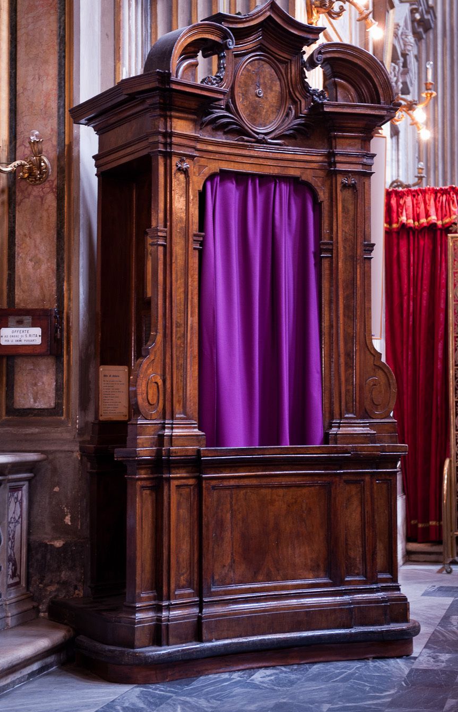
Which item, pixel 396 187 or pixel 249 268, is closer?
pixel 249 268

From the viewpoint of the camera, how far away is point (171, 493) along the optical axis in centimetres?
438

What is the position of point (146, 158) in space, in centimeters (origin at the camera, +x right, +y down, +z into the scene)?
(-42, -100, 475)

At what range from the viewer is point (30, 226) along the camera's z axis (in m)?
5.09

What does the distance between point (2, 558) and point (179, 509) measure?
983mm

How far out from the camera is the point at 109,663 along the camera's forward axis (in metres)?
4.22

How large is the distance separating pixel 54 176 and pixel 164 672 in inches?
103

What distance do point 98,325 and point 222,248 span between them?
826 millimetres

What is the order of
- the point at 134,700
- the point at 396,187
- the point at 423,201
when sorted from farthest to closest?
1. the point at 396,187
2. the point at 423,201
3. the point at 134,700

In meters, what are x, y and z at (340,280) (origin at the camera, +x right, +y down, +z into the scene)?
(0.58, -0.39, 4.84)

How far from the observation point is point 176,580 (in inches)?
172

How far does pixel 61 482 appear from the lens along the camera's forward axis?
4.96m

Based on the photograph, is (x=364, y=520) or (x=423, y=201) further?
(x=423, y=201)

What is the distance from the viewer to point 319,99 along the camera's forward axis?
15.9 ft

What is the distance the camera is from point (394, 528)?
15.9ft

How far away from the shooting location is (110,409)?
5.01 m

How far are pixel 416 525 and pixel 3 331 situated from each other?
411 cm

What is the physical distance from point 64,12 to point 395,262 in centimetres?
367

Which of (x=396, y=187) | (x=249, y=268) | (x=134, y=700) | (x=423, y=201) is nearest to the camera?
(x=134, y=700)

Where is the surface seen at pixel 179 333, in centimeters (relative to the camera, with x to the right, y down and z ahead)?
(-24, -11, 450)

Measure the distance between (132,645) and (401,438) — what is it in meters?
4.00

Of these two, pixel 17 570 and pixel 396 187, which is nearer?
pixel 17 570

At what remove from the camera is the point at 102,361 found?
5.02m
